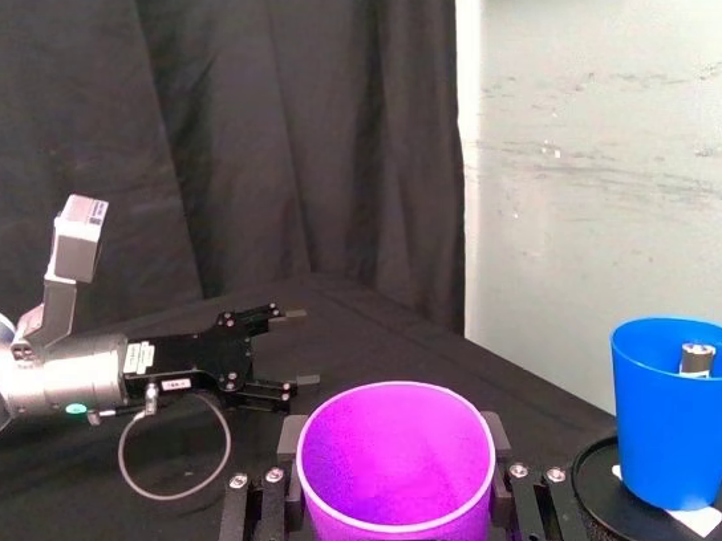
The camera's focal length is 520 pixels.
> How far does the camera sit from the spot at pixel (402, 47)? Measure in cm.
87.4 cm.
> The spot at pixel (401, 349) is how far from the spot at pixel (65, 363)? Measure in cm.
Approximately 38.2 cm.
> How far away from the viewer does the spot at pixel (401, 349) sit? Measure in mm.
Somewhere near 651 mm.
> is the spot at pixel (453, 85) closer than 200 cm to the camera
Yes.
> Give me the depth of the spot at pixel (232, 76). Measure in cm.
Roughly 78.8 cm.
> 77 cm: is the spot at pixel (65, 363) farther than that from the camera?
No.
